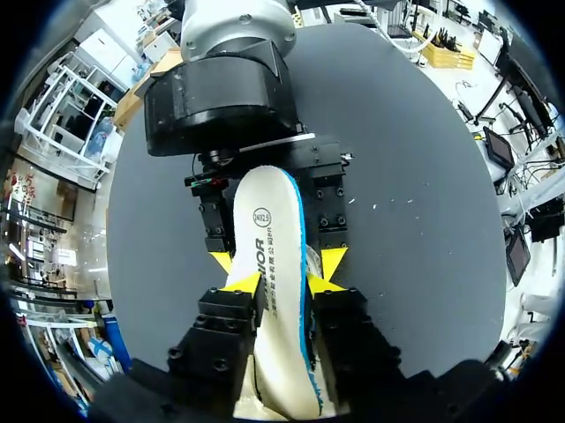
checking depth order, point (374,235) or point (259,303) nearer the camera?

Closer: point (259,303)

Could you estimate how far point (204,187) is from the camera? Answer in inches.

Point (204,187) sits about 5.6 inches away.

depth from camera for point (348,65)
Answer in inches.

Maybe 8.3 inches.

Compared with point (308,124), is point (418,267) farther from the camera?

No.

